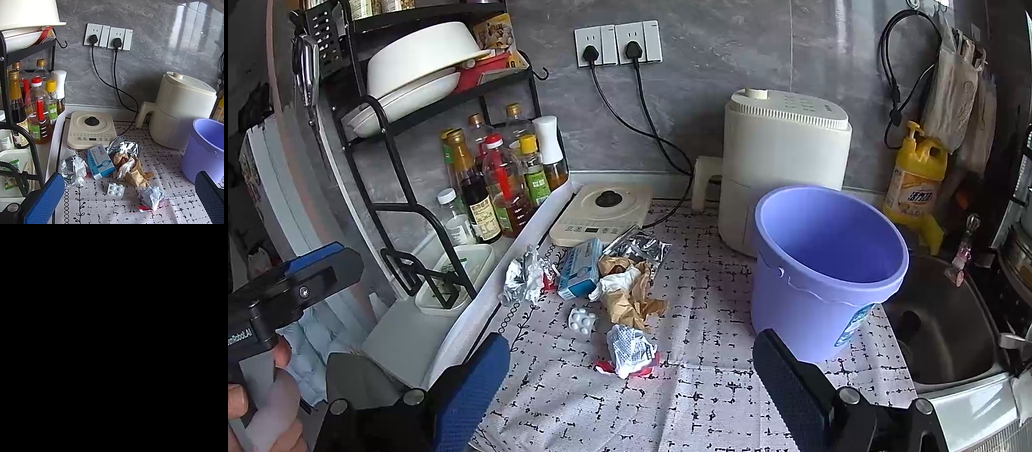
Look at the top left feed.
Which is more close to camera, the spot at pixel (69, 116) or the cream air fryer seen at (182, 114)? Answer: the cream air fryer seen at (182, 114)
Which is more close to camera, the spot at pixel (120, 155) or the cream induction cooker seen at (90, 132)? Answer: the spot at pixel (120, 155)
Which is more close to camera, the spot at pixel (165, 207) or the spot at pixel (95, 150)? Answer: the spot at pixel (165, 207)
What distance is the spot at pixel (63, 139) from the camera at? Answer: ~56.1 cm
Please verify whether the lens is less than 100 cm from the spot at pixel (206, 48). Answer: yes
Depth to the spot at pixel (171, 31), please. Answer: ~59.4 cm
